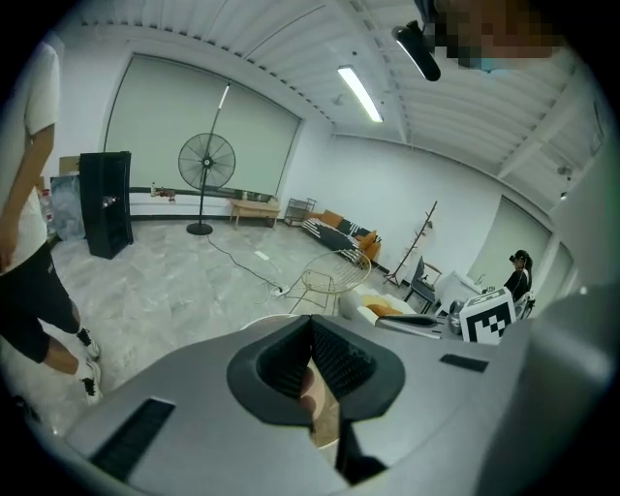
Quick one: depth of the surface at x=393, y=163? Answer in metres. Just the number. 2.7
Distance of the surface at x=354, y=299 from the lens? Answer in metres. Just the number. 1.3
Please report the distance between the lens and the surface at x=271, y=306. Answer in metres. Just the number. 1.3
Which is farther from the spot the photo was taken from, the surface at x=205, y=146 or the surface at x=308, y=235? surface at x=308, y=235
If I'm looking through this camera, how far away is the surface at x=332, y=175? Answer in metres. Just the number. 3.6
